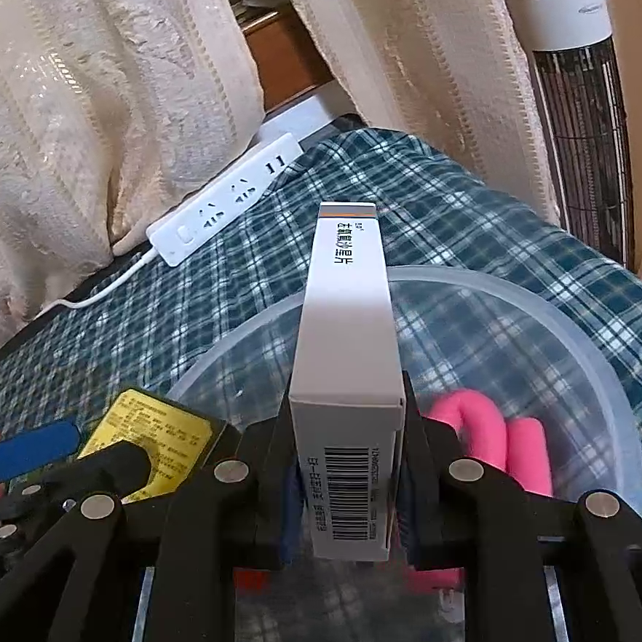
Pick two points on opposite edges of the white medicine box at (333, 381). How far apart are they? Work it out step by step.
True size ≈ 2.1 cm
Edge pixels: (290, 380), (403, 383)
Size in the image = sqrt((403 - 290)^2 + (383 - 380)^2) = 113 px
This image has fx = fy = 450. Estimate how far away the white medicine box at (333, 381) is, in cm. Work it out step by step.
Distance = focal length * true size / size in the image = 450 * 2.1 / 113 = 8.4 cm
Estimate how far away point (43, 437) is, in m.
0.169
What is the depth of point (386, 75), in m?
0.513
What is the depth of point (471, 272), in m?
0.202
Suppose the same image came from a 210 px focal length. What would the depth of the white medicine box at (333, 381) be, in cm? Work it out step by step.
Distance = focal length * true size / size in the image = 210 * 2.1 / 113 = 3.9 cm
